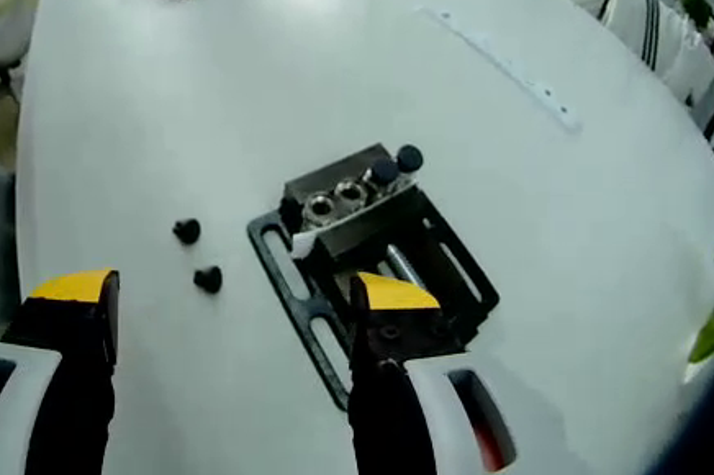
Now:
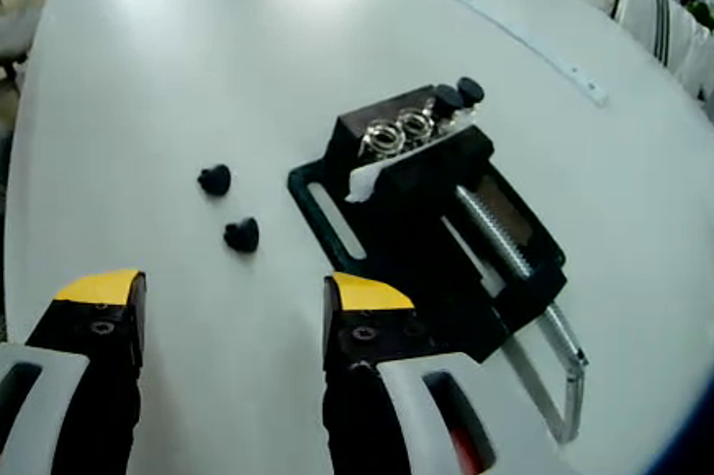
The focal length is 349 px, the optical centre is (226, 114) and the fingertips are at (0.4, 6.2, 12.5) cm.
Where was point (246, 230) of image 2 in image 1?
[211, 277]
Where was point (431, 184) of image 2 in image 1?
[365, 243]
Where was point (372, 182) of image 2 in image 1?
[310, 245]
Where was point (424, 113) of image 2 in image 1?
[363, 181]
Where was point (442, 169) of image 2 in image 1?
[376, 230]
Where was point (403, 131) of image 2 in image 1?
[341, 200]
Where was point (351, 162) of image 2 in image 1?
[297, 223]
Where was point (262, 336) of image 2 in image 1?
[225, 361]
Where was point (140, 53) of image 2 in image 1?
[125, 86]
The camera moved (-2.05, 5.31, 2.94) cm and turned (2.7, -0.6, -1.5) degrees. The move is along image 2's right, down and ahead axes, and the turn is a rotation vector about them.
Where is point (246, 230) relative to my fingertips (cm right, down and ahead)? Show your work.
Match in image 1: (211, 277)
Lens distortion: too large to triangulate
Depth by eye ≈ 16.8 cm
Right of the camera ≈ 1.0 cm
Down from the camera ≈ 5.8 cm
From the fingertips = (right, down, depth) − fingertips = (1.0, 5.8, 16.8) − (0.4, 6.2, 12.5) = (0.6, -0.4, 4.3) cm
Between the fingers? no
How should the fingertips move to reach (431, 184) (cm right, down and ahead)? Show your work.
Match in image 1: (365, 243)
Lens distortion: too large to triangulate
Depth by eye ≈ 14.4 cm
Right of the camera ≈ 9.8 cm
Down from the camera ≈ 3.3 cm
From the fingertips = (right, down, depth) − fingertips = (9.8, 3.3, 14.4) − (0.4, 6.2, 12.5) = (9.4, -2.9, 1.9) cm
Between the fingers? no
